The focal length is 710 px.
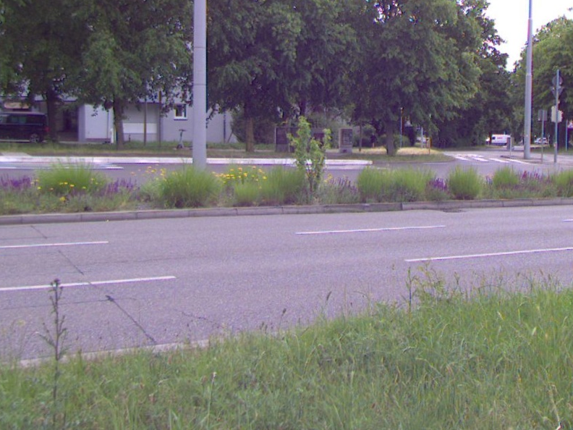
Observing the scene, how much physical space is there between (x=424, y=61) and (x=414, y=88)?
7.58 ft

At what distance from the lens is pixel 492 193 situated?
1745 cm

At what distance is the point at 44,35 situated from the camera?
32.5 m

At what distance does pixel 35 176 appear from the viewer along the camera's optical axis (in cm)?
1430

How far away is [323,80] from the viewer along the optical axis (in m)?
34.9

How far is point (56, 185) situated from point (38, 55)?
826 inches

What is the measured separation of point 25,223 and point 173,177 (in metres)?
3.46

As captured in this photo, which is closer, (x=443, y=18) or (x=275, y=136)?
(x=443, y=18)

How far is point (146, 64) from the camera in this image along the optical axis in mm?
31408

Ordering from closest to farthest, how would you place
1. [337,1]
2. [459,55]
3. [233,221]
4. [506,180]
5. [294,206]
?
[233,221]
[294,206]
[506,180]
[337,1]
[459,55]

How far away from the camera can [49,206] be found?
1344cm

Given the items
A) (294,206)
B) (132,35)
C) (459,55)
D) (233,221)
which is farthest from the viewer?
(459,55)

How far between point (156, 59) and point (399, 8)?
489 inches

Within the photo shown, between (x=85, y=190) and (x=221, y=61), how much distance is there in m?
19.8

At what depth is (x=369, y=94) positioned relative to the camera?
3879cm

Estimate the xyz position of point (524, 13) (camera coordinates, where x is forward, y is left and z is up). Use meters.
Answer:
(41.71, -14.57, 11.81)

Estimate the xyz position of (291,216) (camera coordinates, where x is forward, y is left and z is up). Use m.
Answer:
(13.35, -0.11, -0.01)

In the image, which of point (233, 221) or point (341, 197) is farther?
point (341, 197)

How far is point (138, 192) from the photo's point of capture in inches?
600

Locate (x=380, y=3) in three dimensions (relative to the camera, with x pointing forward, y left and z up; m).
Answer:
(36.35, -4.98, 10.64)

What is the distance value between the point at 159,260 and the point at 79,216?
5.16 meters

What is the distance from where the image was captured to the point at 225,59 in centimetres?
3262

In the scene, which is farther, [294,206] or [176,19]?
[176,19]
